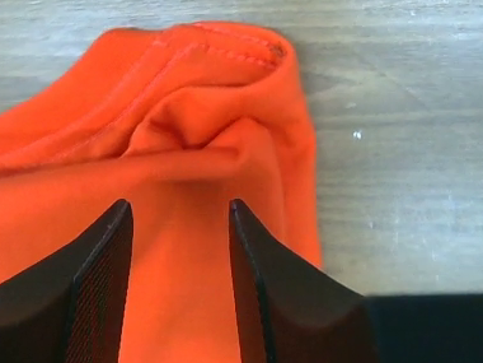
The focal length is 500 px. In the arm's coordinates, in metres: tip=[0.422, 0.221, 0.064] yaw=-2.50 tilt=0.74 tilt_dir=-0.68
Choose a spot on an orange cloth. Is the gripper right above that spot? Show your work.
Orange cloth: pixel (182, 120)
Spot straight below the gripper: (195, 191)
Offset right in the image ≈ -0.006 m
Offset up in the image ≈ 0.023 m
Image right, in the arm's axes = (cos(yaw), sin(yaw)) = (cos(-2.50), sin(-2.50)) = (-0.801, -0.598)
Image up, in the arm's axes = (-sin(yaw), cos(yaw)) = (0.598, -0.801)
Move = offset right * image right + offset up * image up = -0.006 * (-0.801, -0.598) + 0.023 * (0.598, -0.801) = (0.019, -0.015) m
Goal = tip + move = (0.422, 0.221) + (0.019, -0.015) = (0.441, 0.206) m
Length of the move = sqrt(0.019^2 + (-0.015)^2) = 0.024 m
Lined up (within 0.02 m)? 0.024 >= 0.02, so no
